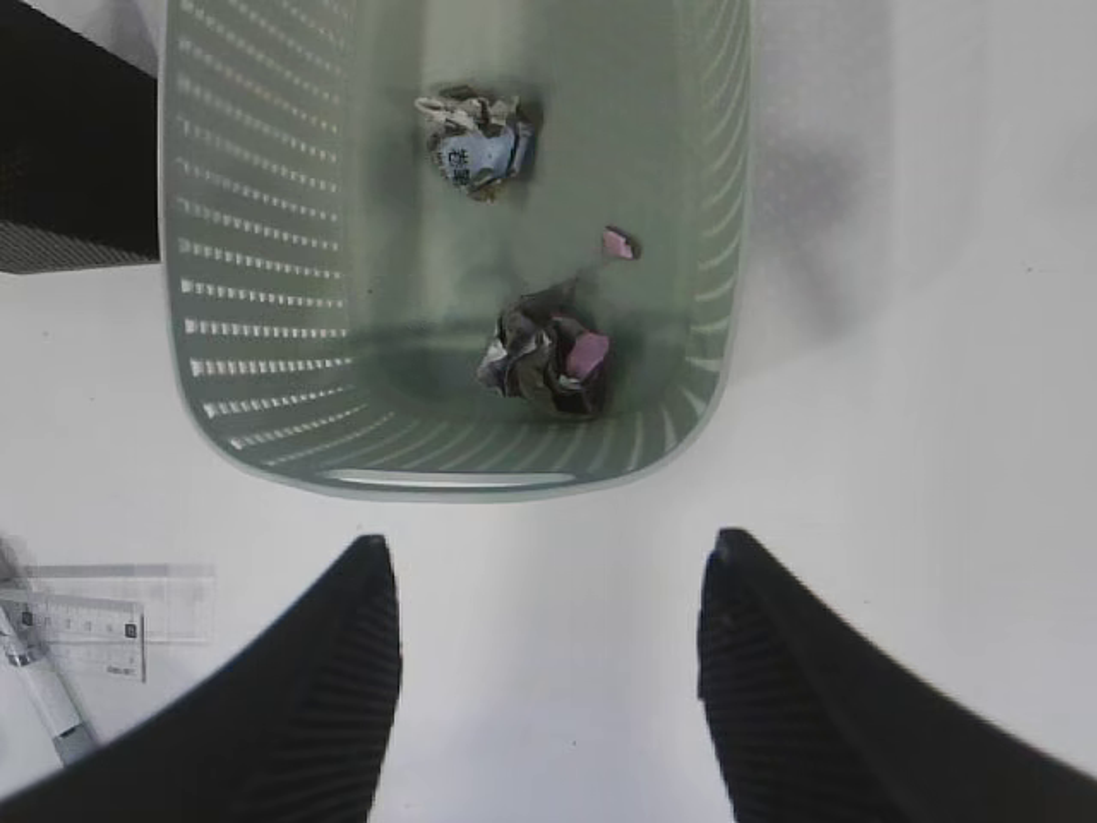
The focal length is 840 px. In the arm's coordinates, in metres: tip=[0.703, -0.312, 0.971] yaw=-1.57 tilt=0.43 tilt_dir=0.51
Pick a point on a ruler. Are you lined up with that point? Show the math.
Ruler: at (103, 604)
Spot straight below the gripper: (619, 458)
Gap right in the image ≈ -0.200 m
Gap up in the image ≈ -0.069 m
Image right, in the arm's axes = (cos(yaw), sin(yaw)) = (cos(-1.57), sin(-1.57)) = (0.001, -1.000)
Image up, in the arm's axes = (-sin(yaw), cos(yaw)) = (1.000, 0.001)
Move = gap right * image right + gap up * image up = -0.200 * (0.001, -1.000) + (-0.069) * (1.000, 0.001) = (-0.069, 0.200) m
Target = tip + move = (0.703, -0.312) + (-0.069, 0.200) = (0.634, -0.112) m
Length of the move = sqrt((-0.069)^2 + 0.200^2) = 0.212 m
Lined up (within 0.02 m)? 0.212 >= 0.02, so no
